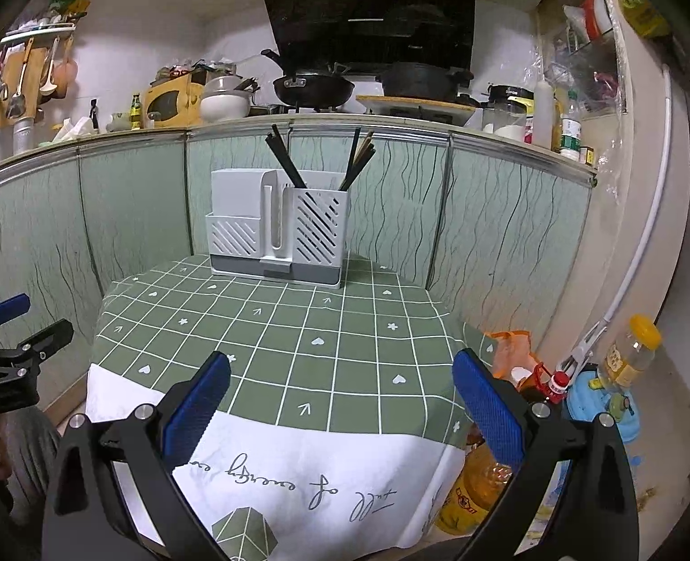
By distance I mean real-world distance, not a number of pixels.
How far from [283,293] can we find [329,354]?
0.152 meters

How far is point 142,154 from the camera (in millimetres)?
653

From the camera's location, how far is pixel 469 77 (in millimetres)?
679

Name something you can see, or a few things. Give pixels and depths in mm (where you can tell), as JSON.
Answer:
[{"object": "floor", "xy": [668, 433]}, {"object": "green checked cloth", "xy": [324, 346], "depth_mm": 330}]

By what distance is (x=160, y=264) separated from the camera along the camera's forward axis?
0.478 metres

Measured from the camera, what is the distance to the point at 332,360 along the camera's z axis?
0.310 meters

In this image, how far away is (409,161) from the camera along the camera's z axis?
655 millimetres

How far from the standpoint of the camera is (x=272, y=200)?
0.406m

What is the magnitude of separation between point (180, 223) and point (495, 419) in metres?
1.122

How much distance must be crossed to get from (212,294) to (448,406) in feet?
1.219

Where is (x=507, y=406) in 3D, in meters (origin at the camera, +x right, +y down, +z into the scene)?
(0.052, 0.040, 0.070)

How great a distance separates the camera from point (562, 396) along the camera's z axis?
1.376 feet

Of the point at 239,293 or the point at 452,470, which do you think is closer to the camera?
the point at 452,470

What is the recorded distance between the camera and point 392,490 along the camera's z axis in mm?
192

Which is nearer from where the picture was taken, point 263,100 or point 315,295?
point 315,295

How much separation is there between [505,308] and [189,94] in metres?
1.512

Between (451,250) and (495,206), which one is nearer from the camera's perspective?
(495,206)

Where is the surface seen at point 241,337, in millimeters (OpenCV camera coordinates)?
(-131, 73, 327)
